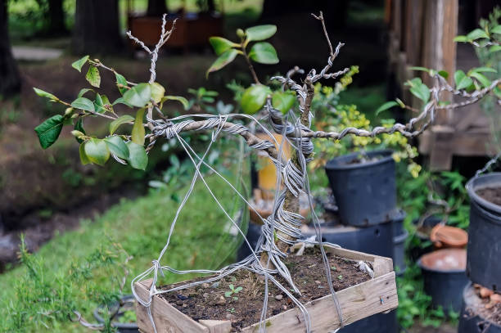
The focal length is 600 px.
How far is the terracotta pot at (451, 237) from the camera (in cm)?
469.3
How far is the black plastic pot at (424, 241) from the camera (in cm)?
500.8
